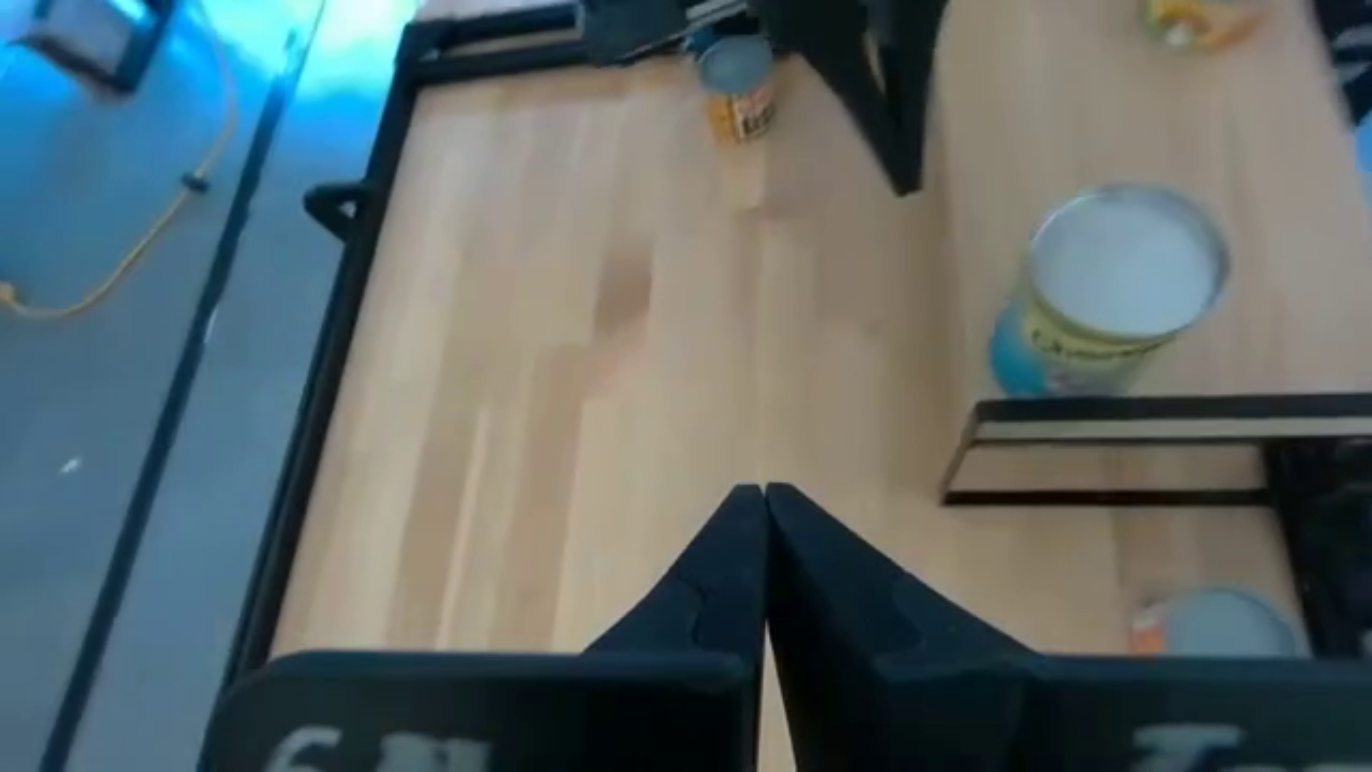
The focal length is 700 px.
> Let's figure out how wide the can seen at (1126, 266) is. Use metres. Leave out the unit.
0.06
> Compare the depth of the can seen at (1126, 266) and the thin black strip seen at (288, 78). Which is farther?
thin black strip
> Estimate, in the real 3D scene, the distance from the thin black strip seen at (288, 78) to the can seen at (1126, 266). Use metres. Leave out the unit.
2.68
